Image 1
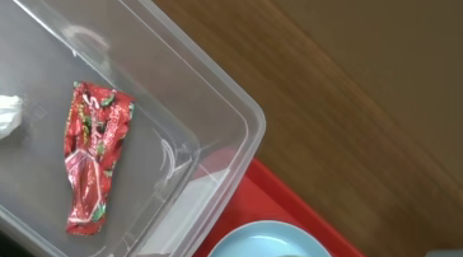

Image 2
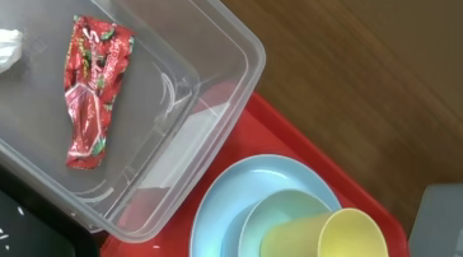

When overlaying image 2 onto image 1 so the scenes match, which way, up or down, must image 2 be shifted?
down
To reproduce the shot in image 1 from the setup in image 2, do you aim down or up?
up
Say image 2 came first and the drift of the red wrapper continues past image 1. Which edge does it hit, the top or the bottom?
the bottom
